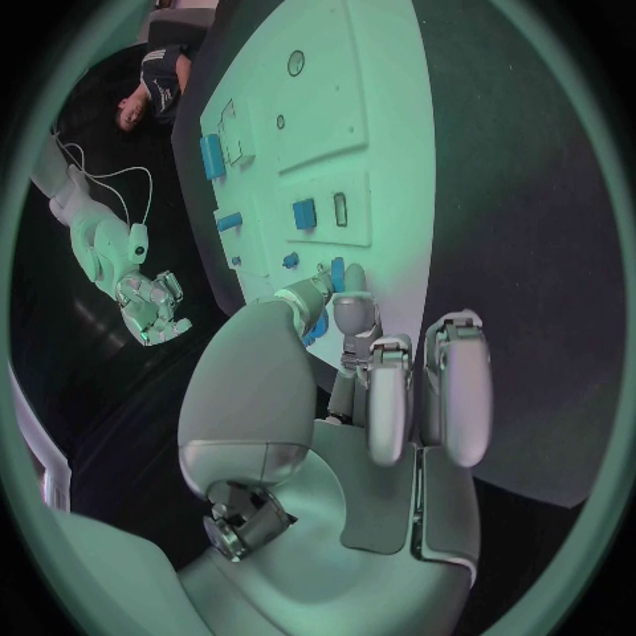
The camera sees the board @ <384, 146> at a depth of 0.108 meters.
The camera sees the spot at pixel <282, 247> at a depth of 0.237 meters.
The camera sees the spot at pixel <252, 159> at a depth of 0.197 meters.
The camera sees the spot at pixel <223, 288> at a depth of 0.501 meters.
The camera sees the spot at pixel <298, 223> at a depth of 0.167 meters.
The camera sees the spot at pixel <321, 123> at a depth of 0.121 meters.
